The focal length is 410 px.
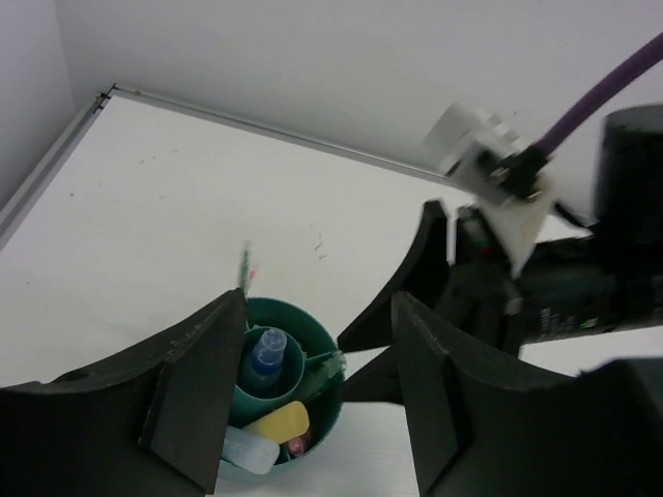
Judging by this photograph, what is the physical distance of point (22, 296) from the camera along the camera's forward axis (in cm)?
41.8

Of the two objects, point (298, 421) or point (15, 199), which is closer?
point (298, 421)

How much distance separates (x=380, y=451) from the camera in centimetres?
42.5

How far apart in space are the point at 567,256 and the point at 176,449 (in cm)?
20.6

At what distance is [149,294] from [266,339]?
230 millimetres

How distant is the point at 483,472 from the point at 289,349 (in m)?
0.29

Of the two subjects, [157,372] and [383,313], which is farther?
[383,313]

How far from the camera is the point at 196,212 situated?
55.0 centimetres

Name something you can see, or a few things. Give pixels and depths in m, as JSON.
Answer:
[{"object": "container", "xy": [333, 409], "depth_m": 0.354}]

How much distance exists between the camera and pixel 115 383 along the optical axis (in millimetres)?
66

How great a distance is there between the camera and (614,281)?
203mm

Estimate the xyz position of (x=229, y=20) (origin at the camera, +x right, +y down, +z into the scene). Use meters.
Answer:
(-0.163, -0.352, 0.619)

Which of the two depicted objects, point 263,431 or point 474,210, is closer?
point 474,210

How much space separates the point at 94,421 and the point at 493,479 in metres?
0.06

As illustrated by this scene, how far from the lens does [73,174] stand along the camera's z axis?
529 mm

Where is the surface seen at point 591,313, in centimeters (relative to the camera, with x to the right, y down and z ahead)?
(13.1, 3.3, 20.7)

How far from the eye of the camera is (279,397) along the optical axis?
12.45 inches

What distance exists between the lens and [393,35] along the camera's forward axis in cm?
63.3
